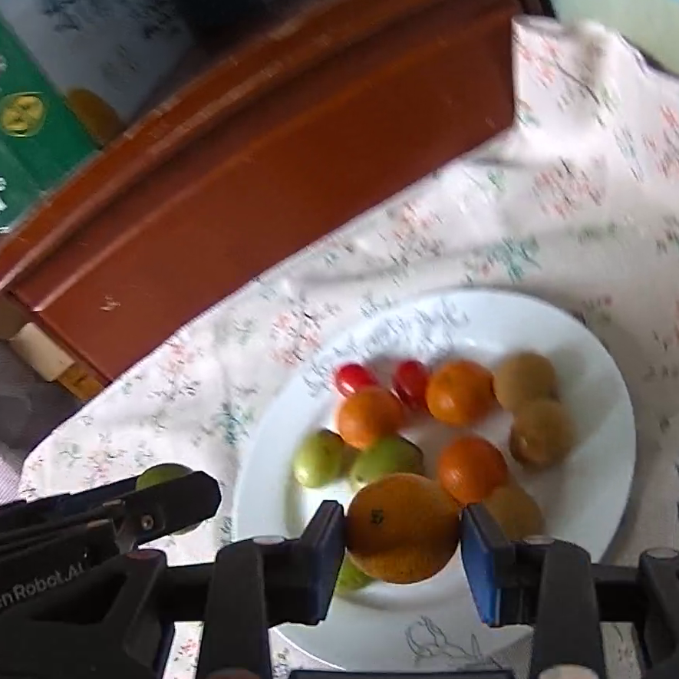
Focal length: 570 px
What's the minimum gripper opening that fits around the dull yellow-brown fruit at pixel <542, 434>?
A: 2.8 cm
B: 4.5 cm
A
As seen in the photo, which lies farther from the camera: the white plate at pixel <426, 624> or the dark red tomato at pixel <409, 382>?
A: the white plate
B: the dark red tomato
B
